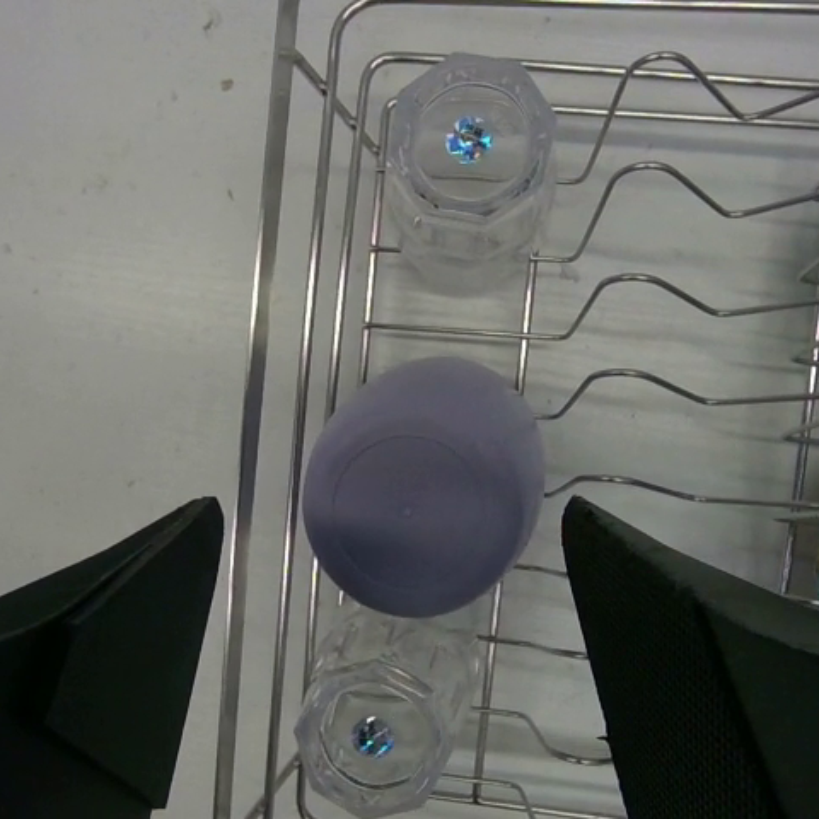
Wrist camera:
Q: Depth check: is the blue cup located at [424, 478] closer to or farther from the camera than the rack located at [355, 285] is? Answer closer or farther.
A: closer
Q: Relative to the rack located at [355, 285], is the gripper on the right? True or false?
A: true
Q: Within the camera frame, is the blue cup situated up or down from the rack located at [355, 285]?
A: down
